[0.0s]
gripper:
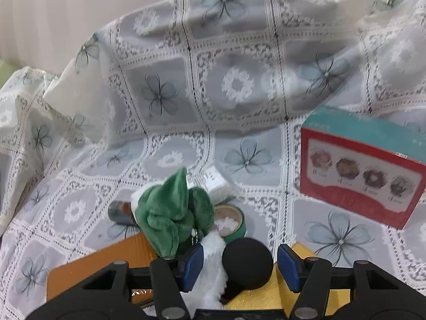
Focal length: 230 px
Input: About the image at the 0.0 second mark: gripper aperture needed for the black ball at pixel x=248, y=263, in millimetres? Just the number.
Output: 37
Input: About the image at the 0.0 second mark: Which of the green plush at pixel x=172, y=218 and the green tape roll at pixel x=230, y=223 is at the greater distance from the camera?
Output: green tape roll
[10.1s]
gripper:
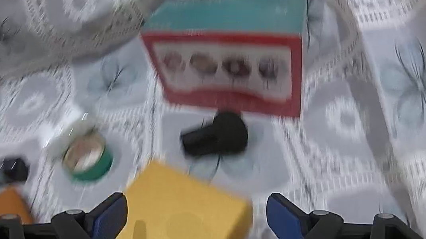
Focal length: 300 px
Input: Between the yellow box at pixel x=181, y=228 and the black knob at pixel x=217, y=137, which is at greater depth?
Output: black knob
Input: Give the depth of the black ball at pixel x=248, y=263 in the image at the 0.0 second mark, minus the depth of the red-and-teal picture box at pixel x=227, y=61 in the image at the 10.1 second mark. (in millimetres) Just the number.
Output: -90
